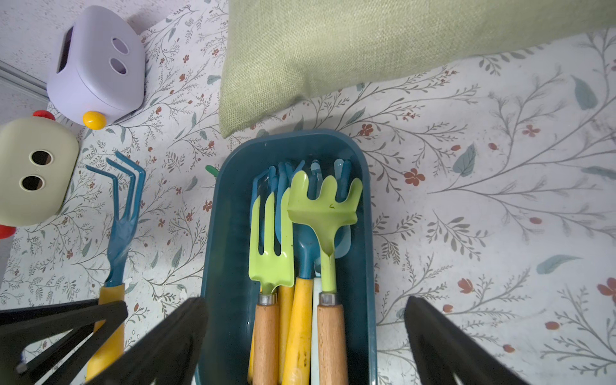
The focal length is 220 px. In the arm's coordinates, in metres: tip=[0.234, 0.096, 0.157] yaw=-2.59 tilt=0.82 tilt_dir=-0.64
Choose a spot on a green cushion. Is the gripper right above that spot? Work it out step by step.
Green cushion: pixel (304, 48)
Spot straight below the gripper: (356, 279)
Gap right in the picture ≈ -0.020 m
Gap up in the picture ≈ 0.185 m
Picture right, in the arm's axes = (cos(yaw), sin(yaw)) = (cos(-2.59), sin(-2.59)) = (-0.852, -0.524)
Picture up, in the arm's axes = (-sin(yaw), cos(yaw)) = (0.524, -0.852)
Move = gap right * picture right + gap up * picture up = -0.020 * (-0.852, -0.524) + 0.185 * (0.524, -0.852) = (0.114, -0.147) m
Target = tip + move = (0.234, 0.096) + (0.114, -0.147) = (0.348, -0.051) m
Distance to move = sqrt(0.114^2 + (-0.147)^2) = 0.186 m
Lined up (within 0.02 m)? 0.186 >= 0.02, so no
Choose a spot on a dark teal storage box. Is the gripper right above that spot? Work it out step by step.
Dark teal storage box: pixel (229, 292)
Spot straight below the gripper: (356, 279)
Gap right in the picture ≈ -0.136 m
Gap up in the picture ≈ -0.016 m
Picture right, in the arm's axes = (cos(yaw), sin(yaw)) = (cos(-2.59), sin(-2.59)) = (-0.852, -0.524)
Picture up, in the arm's axes = (-sin(yaw), cos(yaw)) = (0.524, -0.852)
Move = gap right * picture right + gap up * picture up = -0.136 * (-0.852, -0.524) + (-0.016) * (0.524, -0.852) = (0.107, 0.085) m
Target = tip + move = (0.234, 0.096) + (0.107, 0.085) = (0.341, 0.181) m
Distance to move = sqrt(0.107^2 + 0.085^2) = 0.137 m
Lined up (within 0.02 m)? 0.137 >= 0.02, so no
